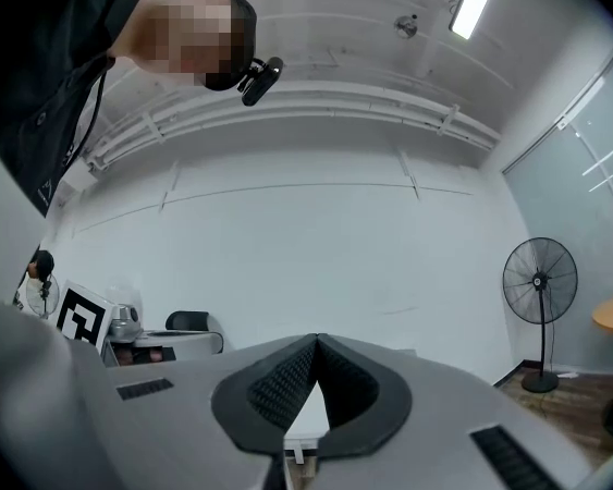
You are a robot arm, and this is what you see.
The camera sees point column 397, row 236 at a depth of 1.219 metres.
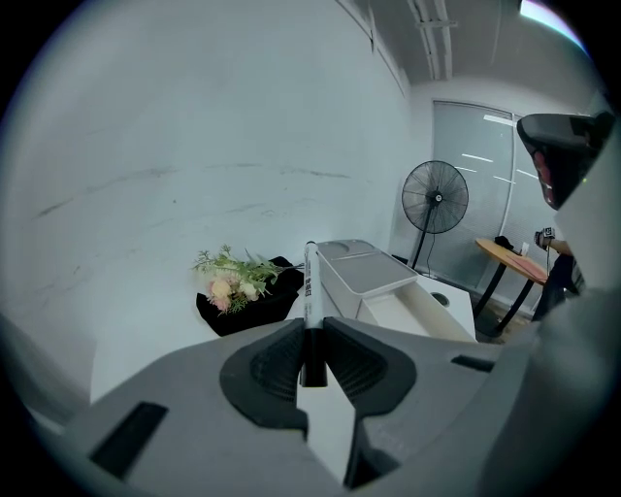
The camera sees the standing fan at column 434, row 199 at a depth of 1.302 metres.
